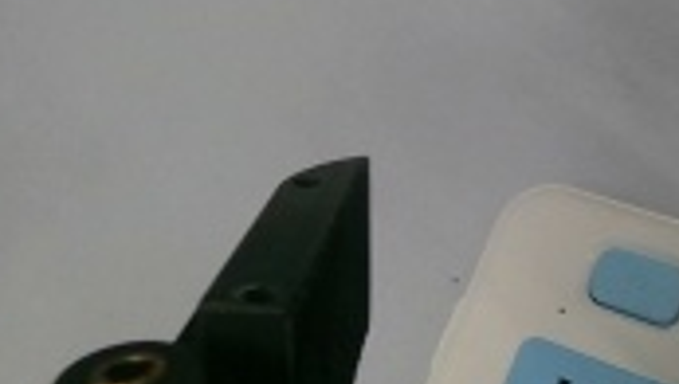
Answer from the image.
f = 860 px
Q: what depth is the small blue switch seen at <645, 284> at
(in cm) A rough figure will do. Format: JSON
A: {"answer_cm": 15}
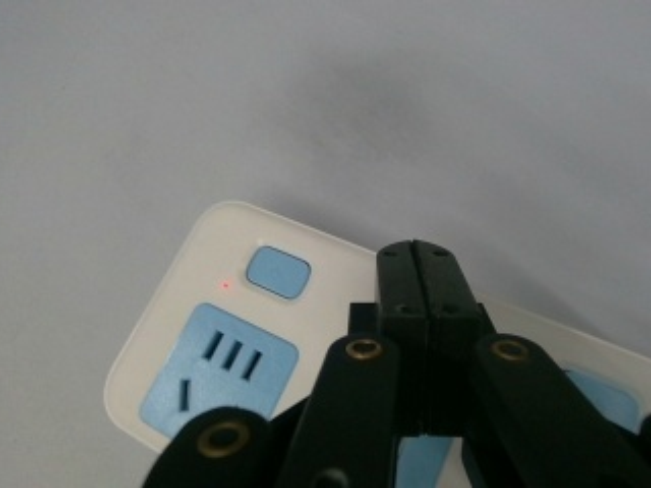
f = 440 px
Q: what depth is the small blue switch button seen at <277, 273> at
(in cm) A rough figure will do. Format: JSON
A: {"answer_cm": 12}
